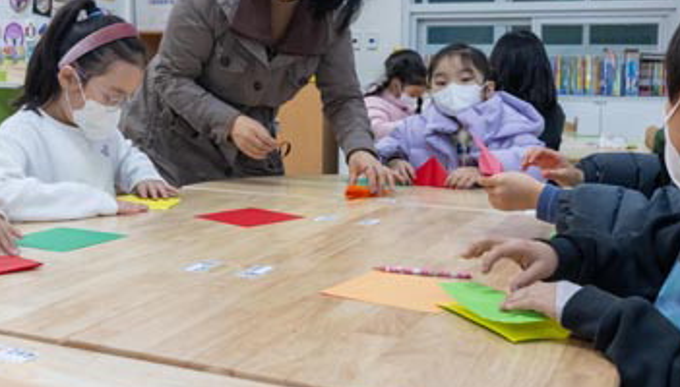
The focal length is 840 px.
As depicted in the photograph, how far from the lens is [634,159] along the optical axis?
6.73 ft

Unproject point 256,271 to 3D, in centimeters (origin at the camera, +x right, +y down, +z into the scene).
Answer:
(-12, 11, 117)

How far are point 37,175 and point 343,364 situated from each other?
1.16m

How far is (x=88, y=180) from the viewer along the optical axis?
1.84 meters

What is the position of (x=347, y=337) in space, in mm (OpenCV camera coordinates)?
(7, 148, 879)

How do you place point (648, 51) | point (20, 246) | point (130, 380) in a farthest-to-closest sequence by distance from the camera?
point (648, 51)
point (20, 246)
point (130, 380)

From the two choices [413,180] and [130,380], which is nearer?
[130,380]

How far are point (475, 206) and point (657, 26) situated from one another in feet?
13.6

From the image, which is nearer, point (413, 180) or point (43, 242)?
point (43, 242)

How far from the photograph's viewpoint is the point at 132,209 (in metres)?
1.64

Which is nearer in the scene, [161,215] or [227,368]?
[227,368]

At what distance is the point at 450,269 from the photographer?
1.25m

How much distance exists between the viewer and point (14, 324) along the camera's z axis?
0.87m

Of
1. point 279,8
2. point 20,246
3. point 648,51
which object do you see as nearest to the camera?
point 20,246

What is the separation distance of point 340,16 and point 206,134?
460mm

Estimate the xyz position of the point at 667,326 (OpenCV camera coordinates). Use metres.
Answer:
(0.31, 0.12, 0.84)

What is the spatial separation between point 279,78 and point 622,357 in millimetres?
1440

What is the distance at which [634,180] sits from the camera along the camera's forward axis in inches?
79.6

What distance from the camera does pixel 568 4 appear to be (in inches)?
222

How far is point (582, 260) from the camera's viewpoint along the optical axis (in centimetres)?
112

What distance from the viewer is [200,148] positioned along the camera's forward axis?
88.3 inches

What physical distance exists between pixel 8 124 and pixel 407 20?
4.44 m

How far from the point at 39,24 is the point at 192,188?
11.7 feet
